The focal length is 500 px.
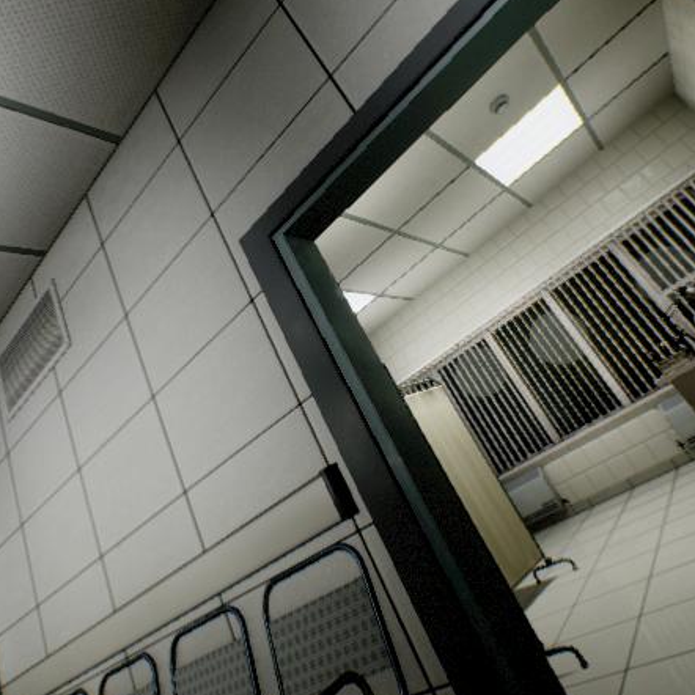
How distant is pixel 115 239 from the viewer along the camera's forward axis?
273 cm

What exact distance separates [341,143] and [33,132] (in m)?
1.70

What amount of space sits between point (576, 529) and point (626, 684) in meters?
3.45

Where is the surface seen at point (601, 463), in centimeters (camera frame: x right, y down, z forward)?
(290, 128, 594)

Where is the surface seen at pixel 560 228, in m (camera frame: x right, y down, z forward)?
(2.62, -1.48, 6.07)

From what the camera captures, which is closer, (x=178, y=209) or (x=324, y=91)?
(x=324, y=91)

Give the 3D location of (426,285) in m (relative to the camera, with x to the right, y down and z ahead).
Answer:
(1.11, -0.89, 6.95)

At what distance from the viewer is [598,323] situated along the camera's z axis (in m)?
5.76

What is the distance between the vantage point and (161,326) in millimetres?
2483

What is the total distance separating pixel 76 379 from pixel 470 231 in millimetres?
4643

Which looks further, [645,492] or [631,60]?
[645,492]

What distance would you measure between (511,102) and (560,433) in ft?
13.3

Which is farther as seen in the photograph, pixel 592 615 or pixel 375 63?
pixel 592 615

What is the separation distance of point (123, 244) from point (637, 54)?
4.66 metres

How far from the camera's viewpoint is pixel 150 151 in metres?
2.54

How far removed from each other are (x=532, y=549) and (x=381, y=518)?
2.89 m

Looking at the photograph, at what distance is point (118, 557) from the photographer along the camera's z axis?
2688mm

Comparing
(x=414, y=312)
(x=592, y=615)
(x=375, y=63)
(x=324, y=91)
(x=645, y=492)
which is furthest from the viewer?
(x=414, y=312)

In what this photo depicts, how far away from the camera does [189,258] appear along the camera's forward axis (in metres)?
2.35

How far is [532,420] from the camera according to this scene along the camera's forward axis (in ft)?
21.5

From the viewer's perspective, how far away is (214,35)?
224cm

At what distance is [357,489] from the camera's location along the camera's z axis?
1.79 meters

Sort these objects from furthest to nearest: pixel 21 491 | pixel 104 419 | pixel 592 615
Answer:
pixel 21 491 → pixel 592 615 → pixel 104 419
